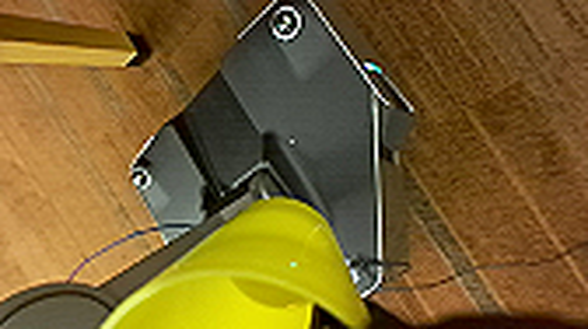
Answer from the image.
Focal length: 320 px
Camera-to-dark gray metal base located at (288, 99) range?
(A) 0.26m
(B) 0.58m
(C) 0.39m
B
